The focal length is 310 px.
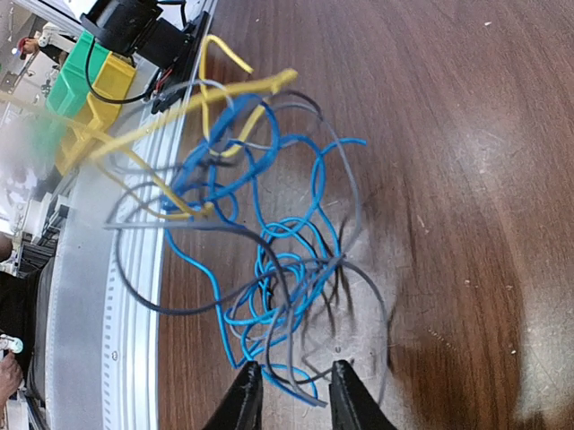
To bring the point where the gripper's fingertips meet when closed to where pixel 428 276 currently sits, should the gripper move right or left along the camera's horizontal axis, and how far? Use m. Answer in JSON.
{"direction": "right", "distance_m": 0.057}

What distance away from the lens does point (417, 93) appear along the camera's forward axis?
148 mm

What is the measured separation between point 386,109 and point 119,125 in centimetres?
50.4

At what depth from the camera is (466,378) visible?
0.312 ft

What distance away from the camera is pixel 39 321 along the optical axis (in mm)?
624

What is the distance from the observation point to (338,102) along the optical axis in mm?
180

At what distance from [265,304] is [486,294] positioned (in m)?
0.113

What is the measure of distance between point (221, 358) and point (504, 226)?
174 millimetres

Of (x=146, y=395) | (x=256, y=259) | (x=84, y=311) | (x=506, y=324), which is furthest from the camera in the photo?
(x=84, y=311)

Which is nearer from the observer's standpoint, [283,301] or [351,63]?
[283,301]

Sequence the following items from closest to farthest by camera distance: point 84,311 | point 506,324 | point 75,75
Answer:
point 506,324
point 84,311
point 75,75

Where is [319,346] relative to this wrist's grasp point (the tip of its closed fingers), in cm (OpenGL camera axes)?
(1.2, -1.1, -4.7)

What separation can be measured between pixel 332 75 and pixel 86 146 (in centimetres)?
61.9

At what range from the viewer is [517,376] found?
83 millimetres

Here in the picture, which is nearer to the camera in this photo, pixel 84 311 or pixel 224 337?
pixel 224 337

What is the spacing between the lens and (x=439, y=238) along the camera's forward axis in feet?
0.398

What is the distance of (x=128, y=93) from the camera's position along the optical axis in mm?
533

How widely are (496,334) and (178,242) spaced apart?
23.1 centimetres

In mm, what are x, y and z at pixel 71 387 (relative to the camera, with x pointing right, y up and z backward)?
(-345, -274, -335)

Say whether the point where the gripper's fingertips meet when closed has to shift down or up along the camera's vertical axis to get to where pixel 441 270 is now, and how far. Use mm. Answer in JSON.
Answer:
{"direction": "up", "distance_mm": 30}

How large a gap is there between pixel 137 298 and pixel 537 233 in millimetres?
304

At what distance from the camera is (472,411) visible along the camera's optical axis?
88 millimetres

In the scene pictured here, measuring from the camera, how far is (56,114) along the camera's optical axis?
19.41 inches

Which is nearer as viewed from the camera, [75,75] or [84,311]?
[84,311]

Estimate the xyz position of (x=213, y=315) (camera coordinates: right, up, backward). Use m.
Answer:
(-0.052, -0.068, -0.191)

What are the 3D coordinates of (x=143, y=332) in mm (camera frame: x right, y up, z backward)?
(-135, -109, -239)

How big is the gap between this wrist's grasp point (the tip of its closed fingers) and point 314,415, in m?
0.059
